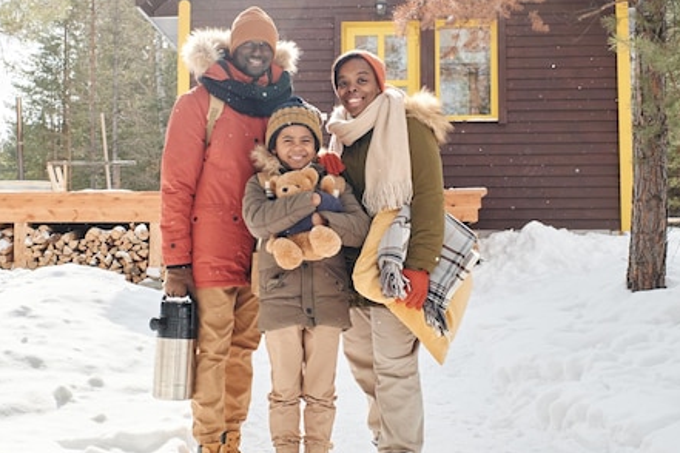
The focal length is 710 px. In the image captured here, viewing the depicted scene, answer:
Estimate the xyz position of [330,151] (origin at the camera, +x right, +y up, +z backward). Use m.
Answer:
(-0.04, 0.33, -3.13)

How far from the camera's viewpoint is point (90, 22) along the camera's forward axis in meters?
25.9

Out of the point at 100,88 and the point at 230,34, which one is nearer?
the point at 230,34

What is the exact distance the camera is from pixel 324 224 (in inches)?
112

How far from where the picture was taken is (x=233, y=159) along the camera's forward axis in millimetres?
3014

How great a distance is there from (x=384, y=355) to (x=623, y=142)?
7.90m

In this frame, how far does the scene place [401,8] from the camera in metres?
7.91

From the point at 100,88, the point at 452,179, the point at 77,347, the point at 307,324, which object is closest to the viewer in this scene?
the point at 307,324

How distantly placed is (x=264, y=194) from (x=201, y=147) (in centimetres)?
38

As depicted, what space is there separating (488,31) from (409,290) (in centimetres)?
752

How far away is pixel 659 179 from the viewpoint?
6.08 meters

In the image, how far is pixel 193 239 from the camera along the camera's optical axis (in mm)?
3003

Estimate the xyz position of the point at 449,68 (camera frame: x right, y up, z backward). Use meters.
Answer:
(1.50, 2.17, -9.84)

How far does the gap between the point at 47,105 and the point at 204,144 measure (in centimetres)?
2784

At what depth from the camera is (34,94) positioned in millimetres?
28015

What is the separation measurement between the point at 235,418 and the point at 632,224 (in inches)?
173

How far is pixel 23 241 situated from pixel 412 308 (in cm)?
643

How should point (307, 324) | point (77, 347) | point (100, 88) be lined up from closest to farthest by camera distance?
1. point (307, 324)
2. point (77, 347)
3. point (100, 88)

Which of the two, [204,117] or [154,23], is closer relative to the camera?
[204,117]

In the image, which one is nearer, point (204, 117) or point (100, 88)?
point (204, 117)

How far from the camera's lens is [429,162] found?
9.83 feet

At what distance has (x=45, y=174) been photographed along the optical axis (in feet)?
97.3

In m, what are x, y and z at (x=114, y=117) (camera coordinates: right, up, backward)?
(-8.04, 3.88, -24.86)
